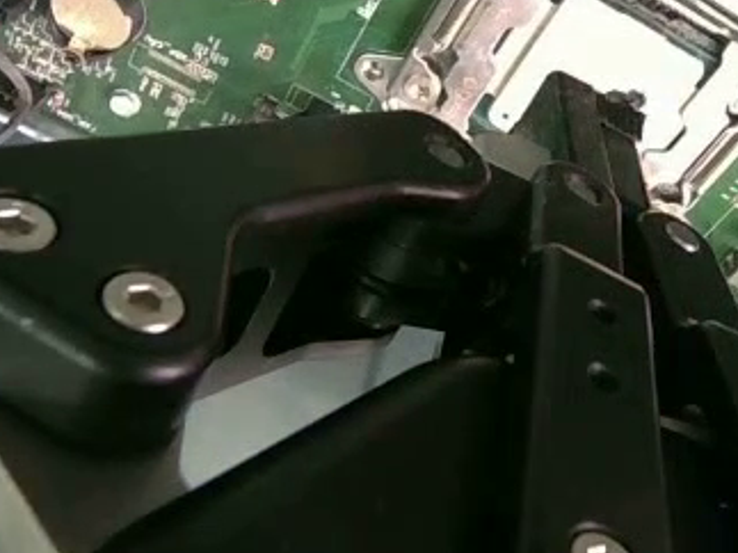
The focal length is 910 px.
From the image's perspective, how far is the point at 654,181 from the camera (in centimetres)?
22.3

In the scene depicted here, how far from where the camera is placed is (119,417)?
0.240 feet

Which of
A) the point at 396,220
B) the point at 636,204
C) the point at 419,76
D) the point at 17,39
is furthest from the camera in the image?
the point at 17,39

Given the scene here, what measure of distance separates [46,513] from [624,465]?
4.4cm

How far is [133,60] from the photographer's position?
24.1cm

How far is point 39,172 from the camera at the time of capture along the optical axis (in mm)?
83

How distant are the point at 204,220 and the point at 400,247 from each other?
0.095 feet

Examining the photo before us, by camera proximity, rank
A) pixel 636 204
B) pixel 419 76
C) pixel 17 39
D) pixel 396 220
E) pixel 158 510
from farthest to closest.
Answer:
1. pixel 17 39
2. pixel 419 76
3. pixel 636 204
4. pixel 396 220
5. pixel 158 510

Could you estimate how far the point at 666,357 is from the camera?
103 millimetres

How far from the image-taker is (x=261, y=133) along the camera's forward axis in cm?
10.0

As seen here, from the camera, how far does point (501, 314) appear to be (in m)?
0.100

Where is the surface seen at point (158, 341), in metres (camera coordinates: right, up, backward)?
(-0.016, -0.005, -0.073)

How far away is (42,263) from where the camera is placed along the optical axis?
75 mm

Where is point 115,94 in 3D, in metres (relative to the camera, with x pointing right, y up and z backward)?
(-0.066, 0.048, -0.247)

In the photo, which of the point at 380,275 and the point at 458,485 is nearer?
the point at 458,485

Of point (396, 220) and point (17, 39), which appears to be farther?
point (17, 39)

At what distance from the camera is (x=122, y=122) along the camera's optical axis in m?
0.256

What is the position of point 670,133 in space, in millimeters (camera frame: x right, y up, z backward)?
(74, 35, -212)

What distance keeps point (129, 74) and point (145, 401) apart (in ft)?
0.618

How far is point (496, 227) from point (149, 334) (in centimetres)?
5.3

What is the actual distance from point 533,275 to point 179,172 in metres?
0.037

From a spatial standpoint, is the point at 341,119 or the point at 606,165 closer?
the point at 341,119
